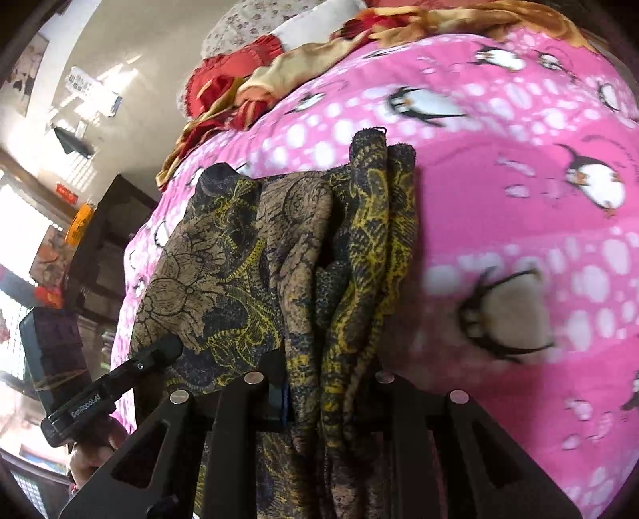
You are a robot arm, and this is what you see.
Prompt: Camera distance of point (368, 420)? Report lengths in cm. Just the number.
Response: 6.3

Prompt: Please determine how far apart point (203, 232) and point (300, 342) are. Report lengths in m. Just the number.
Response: 0.141

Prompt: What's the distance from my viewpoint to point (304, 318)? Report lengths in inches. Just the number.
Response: 3.3

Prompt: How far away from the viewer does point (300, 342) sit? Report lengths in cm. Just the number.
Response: 8.1

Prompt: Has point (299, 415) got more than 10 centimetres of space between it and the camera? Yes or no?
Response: no

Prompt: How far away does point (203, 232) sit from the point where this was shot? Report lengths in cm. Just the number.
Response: 17.9

